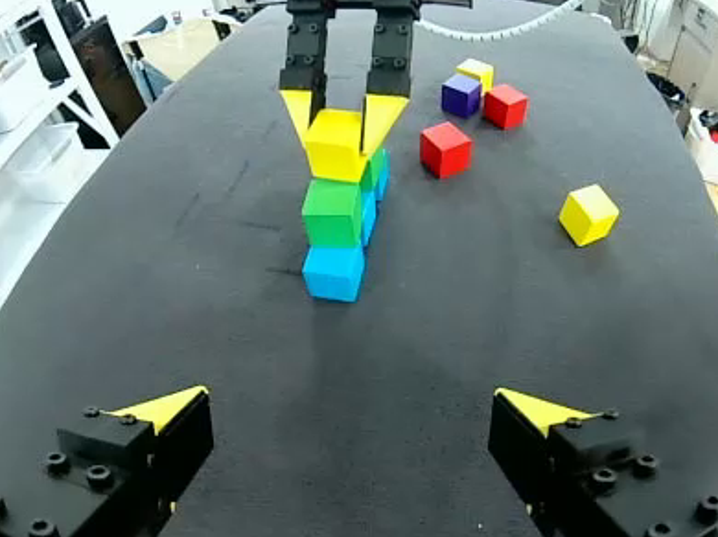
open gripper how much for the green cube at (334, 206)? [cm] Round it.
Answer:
It measures about 3cm.
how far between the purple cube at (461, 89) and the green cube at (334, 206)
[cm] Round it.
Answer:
About 21cm, straight-line.
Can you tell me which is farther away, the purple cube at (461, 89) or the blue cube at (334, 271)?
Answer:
The purple cube, I'd say.
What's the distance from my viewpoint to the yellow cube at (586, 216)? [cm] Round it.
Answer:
23cm from the camera.
